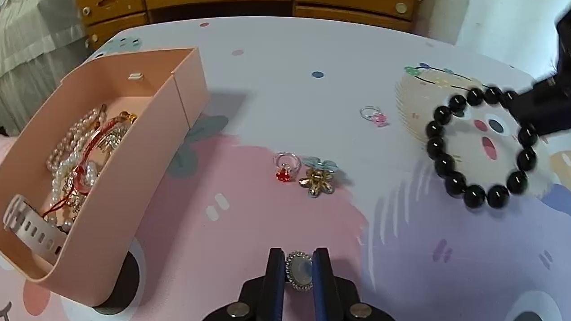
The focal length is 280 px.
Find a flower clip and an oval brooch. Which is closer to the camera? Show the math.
Flower clip: pixel (317, 177), depth ≈ 16.0 cm
Oval brooch: pixel (299, 270), depth ≈ 13.0 cm
Comparison: 13.0 < 16.0
Closer to the camera: oval brooch
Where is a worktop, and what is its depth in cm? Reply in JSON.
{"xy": [276, 90], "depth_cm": 21.4}
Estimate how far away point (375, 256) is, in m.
0.14
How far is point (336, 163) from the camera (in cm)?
17.0
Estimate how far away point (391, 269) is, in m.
0.13
